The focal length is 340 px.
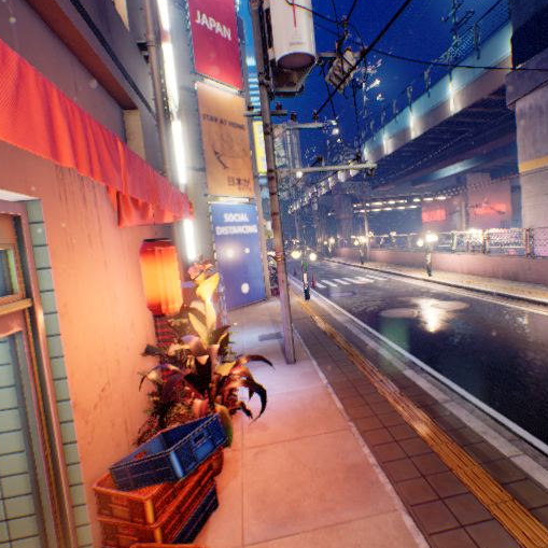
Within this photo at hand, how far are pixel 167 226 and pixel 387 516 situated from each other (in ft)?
21.8

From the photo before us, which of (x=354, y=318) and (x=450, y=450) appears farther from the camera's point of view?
(x=354, y=318)

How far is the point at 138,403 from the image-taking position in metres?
4.87

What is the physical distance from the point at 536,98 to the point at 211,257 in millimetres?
15030

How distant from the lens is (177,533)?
3203mm

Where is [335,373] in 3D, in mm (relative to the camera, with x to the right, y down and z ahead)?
(1248, 1961, 6855)

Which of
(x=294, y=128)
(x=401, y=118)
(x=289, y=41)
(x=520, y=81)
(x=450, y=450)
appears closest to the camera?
(x=450, y=450)

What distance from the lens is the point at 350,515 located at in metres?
3.41

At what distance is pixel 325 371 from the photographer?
22.9 feet

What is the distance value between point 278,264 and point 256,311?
21.7 feet

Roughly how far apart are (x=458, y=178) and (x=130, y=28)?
4716 cm

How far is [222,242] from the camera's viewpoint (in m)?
14.1

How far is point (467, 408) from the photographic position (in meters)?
5.30

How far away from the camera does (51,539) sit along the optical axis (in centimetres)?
316

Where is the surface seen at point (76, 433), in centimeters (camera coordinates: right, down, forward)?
(-172, 140, 325)

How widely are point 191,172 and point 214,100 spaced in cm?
327

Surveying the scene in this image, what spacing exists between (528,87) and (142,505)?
61.5 feet

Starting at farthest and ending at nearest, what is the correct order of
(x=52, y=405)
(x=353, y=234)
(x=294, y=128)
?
(x=353, y=234) → (x=294, y=128) → (x=52, y=405)

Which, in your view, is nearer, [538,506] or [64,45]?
[538,506]

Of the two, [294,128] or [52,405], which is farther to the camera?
[294,128]

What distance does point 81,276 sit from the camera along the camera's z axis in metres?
3.60

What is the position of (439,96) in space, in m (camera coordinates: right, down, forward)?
(10.71, -11.46, 20.99)

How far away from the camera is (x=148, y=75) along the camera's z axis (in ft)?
24.6
